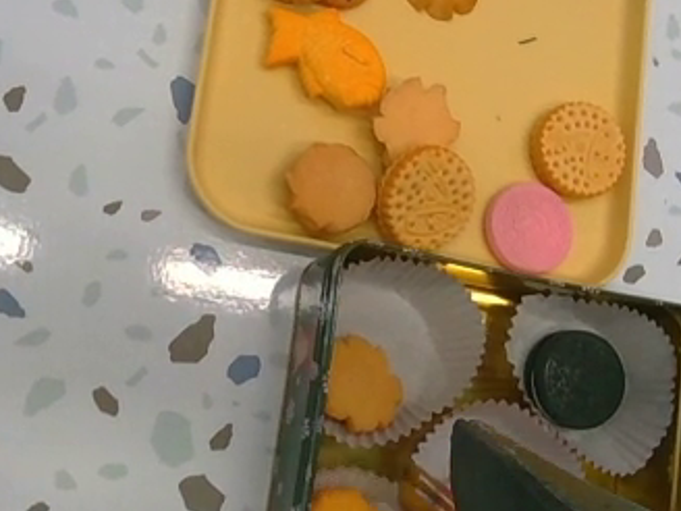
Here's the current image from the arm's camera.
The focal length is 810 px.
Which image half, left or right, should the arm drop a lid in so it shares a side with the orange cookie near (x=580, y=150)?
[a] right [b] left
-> a
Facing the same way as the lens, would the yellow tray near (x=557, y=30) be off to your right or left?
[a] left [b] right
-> b
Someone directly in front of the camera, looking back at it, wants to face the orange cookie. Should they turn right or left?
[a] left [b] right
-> a
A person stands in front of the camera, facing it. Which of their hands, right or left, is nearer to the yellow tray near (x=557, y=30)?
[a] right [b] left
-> b
